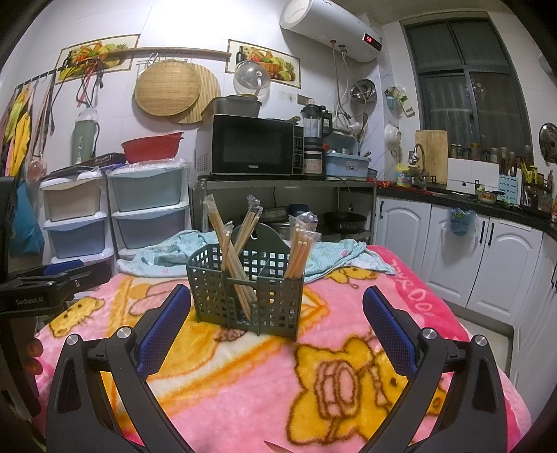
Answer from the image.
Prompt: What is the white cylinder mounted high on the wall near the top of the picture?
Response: A water heater

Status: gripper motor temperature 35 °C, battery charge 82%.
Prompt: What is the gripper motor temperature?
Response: The gripper motor temperature is 35 °C.

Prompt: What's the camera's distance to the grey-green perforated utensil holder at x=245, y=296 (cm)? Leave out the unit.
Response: 29.8

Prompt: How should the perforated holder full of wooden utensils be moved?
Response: Grip it firmly by its sides and keep it upright so the utensils don't fall out.

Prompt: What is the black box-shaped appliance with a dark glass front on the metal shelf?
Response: It is a microwave oven.

